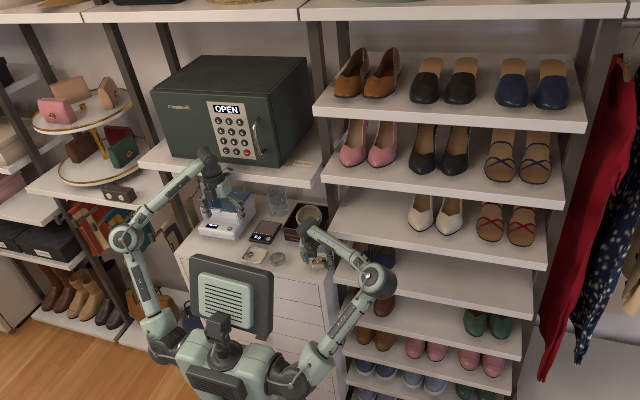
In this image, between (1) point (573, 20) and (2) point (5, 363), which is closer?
(1) point (573, 20)

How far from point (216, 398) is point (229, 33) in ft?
4.158

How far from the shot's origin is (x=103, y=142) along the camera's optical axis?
208.9 centimetres

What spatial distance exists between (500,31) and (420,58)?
0.251 metres

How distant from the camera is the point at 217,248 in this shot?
1.823 meters

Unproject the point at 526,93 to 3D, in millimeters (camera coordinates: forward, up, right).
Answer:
(1071, 255, 495)

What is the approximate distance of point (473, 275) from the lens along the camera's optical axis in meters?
1.529

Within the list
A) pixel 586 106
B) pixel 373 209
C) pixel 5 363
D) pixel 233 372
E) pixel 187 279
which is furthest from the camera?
pixel 5 363

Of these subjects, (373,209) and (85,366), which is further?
(85,366)

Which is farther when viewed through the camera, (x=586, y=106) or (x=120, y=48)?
(x=120, y=48)

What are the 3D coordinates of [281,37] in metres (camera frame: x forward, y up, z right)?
(1.618, 0.588, -0.139)

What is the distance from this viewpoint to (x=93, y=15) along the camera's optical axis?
1.295 meters

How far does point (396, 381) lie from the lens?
195.4 cm

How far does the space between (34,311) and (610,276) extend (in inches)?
124.90

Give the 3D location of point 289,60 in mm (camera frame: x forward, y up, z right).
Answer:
(1502, 469, -103)

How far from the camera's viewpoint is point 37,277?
2865 millimetres

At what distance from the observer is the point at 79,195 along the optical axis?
1.823 metres

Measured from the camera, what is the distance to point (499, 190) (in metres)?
1.179

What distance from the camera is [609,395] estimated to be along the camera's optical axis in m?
1.728

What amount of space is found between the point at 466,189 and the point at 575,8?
1.580ft

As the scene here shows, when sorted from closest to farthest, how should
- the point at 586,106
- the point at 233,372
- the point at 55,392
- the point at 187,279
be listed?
1. the point at 586,106
2. the point at 233,372
3. the point at 187,279
4. the point at 55,392

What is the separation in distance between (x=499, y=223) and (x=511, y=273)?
0.785 feet

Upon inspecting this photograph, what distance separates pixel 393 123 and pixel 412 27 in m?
0.336
